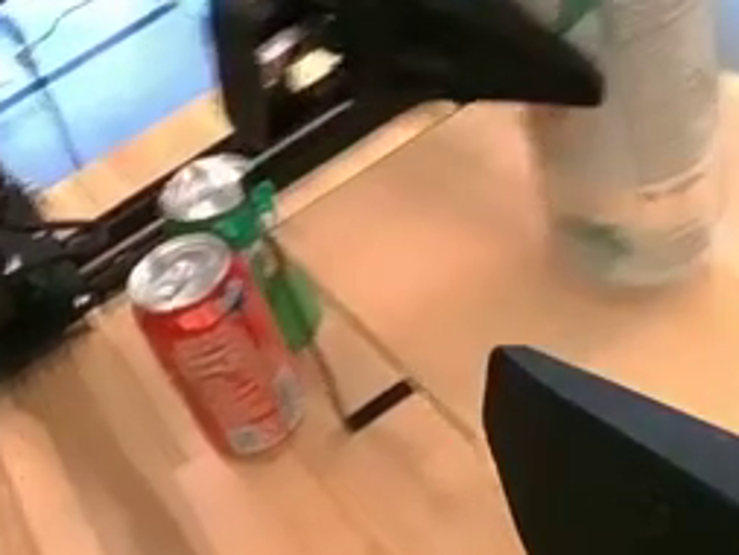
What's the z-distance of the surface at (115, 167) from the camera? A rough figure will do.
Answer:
The surface at (115, 167) sits about 81 cm away.
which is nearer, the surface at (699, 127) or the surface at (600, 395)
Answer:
The surface at (600, 395) sits closer.
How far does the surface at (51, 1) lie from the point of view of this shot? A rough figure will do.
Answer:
The depth is 321 cm.
